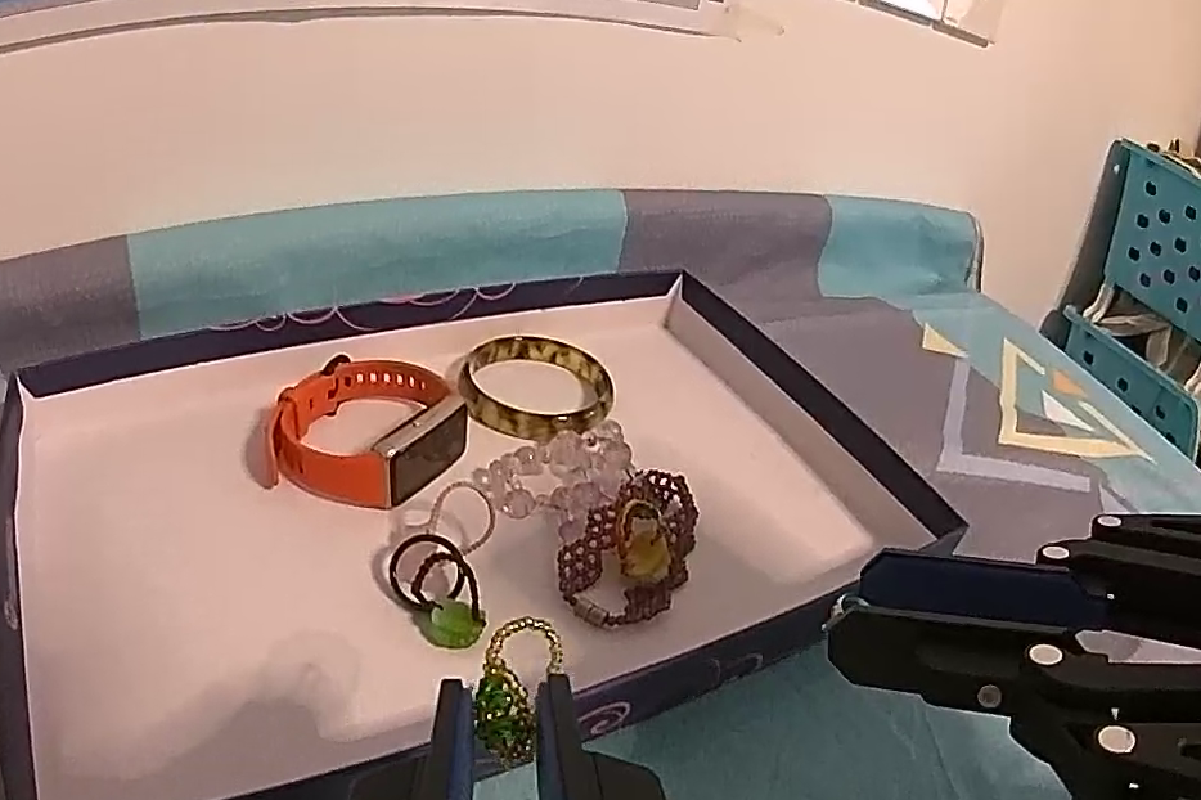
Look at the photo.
<question>In a top-to-bottom list of what's in the photo, would the green charm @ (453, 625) be placed after the orange watch?</question>
<answer>Yes.</answer>
<question>In a NumPy image array indexed as img[row, col] with row 0 at the top, is the row index of the green charm smaller than that of the orange watch?</question>
<answer>No.</answer>
